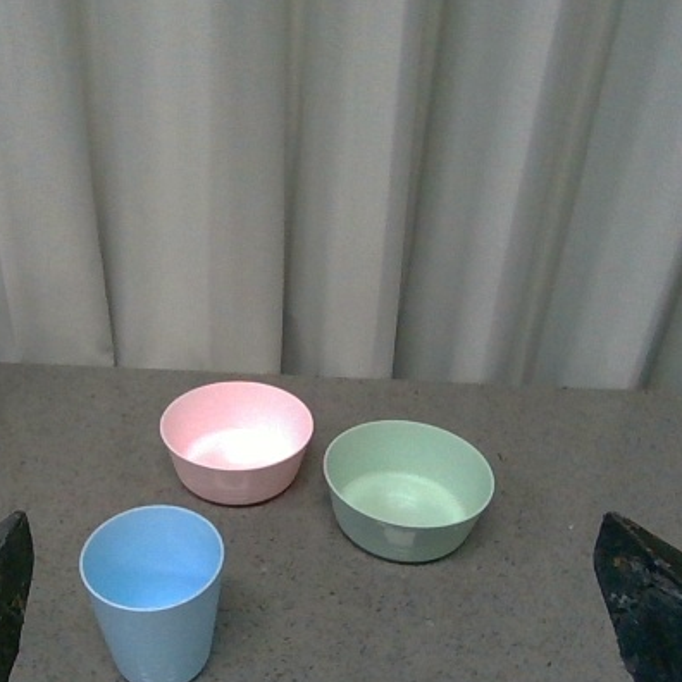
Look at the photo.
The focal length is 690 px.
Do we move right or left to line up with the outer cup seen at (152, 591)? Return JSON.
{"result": "left"}
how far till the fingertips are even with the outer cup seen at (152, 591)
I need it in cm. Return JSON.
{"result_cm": 21.9}
